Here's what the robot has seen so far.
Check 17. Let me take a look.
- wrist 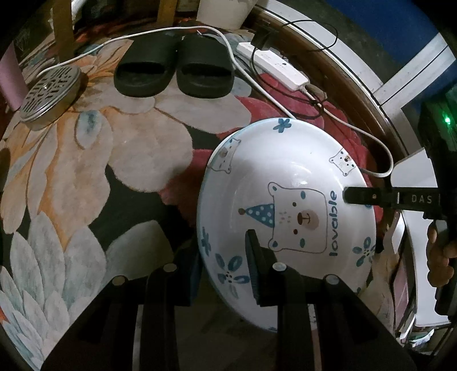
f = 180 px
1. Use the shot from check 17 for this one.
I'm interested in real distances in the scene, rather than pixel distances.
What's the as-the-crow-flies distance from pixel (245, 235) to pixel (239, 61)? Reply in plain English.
0.382m
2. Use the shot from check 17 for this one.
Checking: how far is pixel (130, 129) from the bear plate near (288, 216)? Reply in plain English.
They're about 0.213m apart.
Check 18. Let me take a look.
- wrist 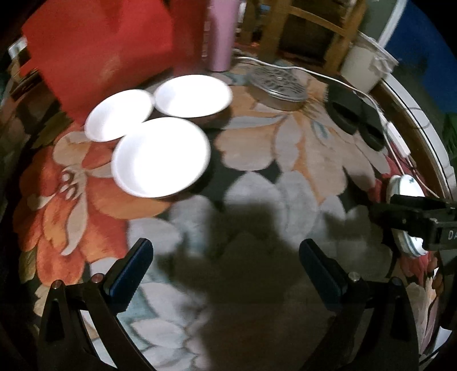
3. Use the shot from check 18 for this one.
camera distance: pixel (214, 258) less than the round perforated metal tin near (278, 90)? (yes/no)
yes
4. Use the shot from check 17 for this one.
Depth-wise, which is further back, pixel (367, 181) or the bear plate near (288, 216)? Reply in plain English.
That's pixel (367, 181).
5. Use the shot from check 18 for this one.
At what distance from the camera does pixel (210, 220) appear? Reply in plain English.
Looks like 0.211m.
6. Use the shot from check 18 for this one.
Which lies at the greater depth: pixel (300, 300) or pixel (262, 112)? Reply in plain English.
Pixel (262, 112), I'd say.
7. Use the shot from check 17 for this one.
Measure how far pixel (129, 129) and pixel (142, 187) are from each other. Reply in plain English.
Approximately 0.086m.
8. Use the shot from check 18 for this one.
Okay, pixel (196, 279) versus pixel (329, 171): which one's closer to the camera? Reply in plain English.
Pixel (196, 279), I think.
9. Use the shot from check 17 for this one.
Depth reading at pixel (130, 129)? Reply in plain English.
0.196m from the camera.
